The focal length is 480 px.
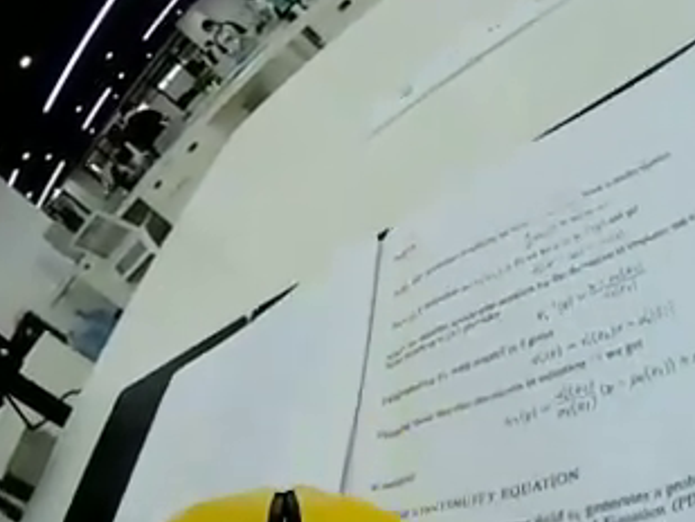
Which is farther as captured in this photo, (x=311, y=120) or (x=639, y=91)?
(x=311, y=120)

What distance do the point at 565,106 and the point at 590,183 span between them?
76mm

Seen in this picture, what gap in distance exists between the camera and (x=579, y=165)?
0.567 ft

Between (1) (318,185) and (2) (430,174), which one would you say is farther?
(1) (318,185)

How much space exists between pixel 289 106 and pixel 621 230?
0.729 metres

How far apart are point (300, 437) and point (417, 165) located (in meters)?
0.181

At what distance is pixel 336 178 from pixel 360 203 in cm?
7.5

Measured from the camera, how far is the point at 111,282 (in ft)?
10.323

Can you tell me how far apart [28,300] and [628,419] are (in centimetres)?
449.4

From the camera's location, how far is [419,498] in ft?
0.418

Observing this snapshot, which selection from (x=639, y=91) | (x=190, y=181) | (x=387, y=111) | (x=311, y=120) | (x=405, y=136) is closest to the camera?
(x=639, y=91)

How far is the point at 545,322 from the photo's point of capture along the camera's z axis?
0.458 ft

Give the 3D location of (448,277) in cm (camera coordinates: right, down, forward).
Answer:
(4.1, 0.6, 19.0)

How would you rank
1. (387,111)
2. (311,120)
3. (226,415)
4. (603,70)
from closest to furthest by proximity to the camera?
(603,70)
(226,415)
(387,111)
(311,120)

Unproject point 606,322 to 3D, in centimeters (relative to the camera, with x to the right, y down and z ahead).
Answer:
(7.5, 1.6, 12.2)

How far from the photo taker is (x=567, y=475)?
0.331ft

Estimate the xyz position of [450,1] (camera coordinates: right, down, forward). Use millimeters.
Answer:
(135, -314, 509)

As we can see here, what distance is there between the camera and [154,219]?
117.67 inches

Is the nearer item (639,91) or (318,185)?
(639,91)

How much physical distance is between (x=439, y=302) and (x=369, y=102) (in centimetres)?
32.8

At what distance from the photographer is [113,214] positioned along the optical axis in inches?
115.08

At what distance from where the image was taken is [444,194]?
0.242 meters

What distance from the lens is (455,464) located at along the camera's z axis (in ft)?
0.418
